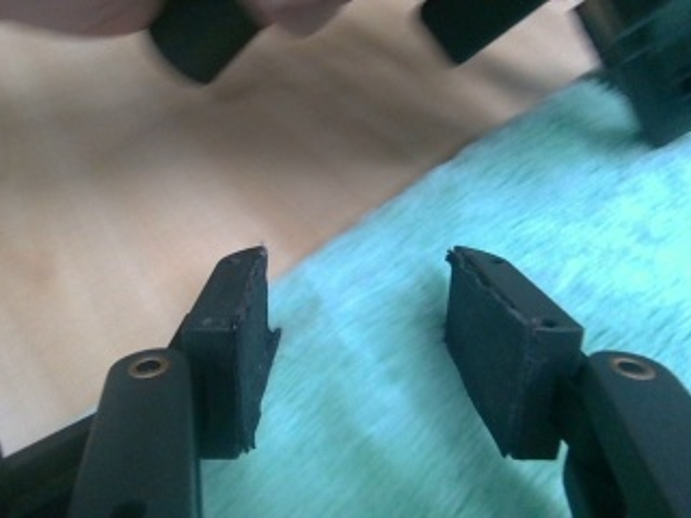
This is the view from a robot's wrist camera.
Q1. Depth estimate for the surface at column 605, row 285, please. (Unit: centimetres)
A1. 12.3 centimetres

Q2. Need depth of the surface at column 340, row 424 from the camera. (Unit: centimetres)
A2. 10.2 centimetres

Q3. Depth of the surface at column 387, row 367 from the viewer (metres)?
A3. 0.109 metres

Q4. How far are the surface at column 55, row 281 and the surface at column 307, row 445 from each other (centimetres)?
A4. 7.7 centimetres

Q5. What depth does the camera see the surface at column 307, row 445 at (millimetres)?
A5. 99 millimetres

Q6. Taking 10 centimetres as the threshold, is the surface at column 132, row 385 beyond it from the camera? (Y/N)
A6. N

